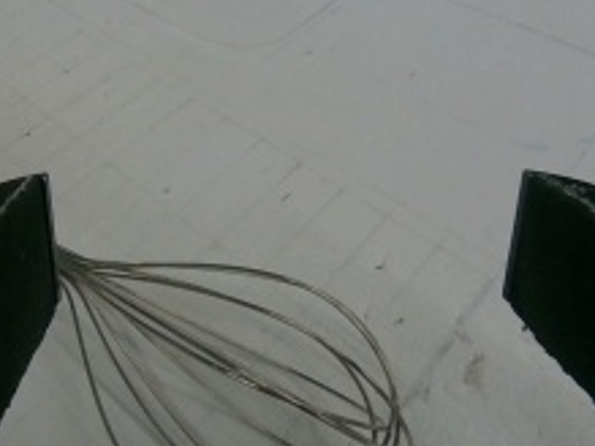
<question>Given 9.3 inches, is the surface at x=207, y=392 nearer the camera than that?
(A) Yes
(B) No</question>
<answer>(A) Yes</answer>
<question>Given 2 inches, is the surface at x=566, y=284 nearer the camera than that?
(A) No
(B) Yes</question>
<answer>(A) No</answer>
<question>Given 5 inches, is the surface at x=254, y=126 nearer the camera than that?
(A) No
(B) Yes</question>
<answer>(A) No</answer>
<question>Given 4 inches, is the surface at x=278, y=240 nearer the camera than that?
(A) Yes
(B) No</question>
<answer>(B) No</answer>
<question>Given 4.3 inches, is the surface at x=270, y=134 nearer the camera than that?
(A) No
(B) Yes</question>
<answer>(A) No</answer>
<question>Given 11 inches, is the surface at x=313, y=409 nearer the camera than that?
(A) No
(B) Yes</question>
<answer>(B) Yes</answer>
